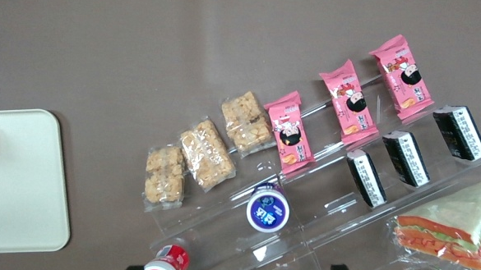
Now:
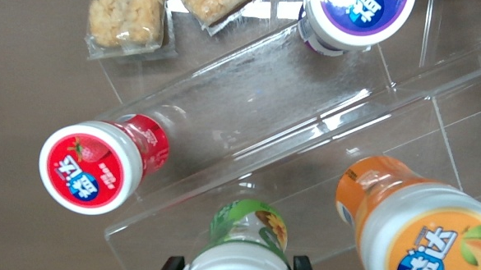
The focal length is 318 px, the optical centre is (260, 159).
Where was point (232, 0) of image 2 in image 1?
[219, 179]
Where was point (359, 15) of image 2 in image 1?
[266, 222]
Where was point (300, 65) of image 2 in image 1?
hidden
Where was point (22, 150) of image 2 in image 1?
[98, 252]
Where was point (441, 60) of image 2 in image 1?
[341, 196]
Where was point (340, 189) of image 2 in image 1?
out of view
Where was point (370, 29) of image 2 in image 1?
[272, 226]
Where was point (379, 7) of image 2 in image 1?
[274, 219]
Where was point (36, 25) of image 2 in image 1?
[111, 182]
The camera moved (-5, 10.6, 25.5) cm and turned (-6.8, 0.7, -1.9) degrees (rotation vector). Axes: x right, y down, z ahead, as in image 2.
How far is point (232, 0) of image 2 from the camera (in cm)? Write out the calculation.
Match in image 1: (219, 179)
Lens distortion: small
Without the rotation = (219, 179) rotated by (6.8, -0.7, 1.9) degrees = (215, 140)
Disparity in y = 140 - 0 = 140 px
Pixels from centre = 140 - 159 = -19 px
Depth = (focal length * move down - pixels from centre * move ahead) / disparity = (318 * 10.6 - (-19) * 25.5) / 140 = (3370.8 - (-484.5)) / 140 = 3855.3 / 140 = 27.5 cm
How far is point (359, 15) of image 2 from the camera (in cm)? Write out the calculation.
Match in image 1: (266, 222)
Lens distortion: small
Without the rotation = (266, 222) rotated by (6.8, -0.7, 1.9) degrees = (261, 184)
Disparity in y = 184 - 15 = 169 px
Pixels from centre = 184 - 159 = 25 px
Depth = (focal length * move down - pixels from centre * move ahead) / disparity = (318 * 10.6 - 25 * 25.5) / 169 = (3370.8 - 637.5) / 169 = 2733.3 / 169 = 16.2 cm
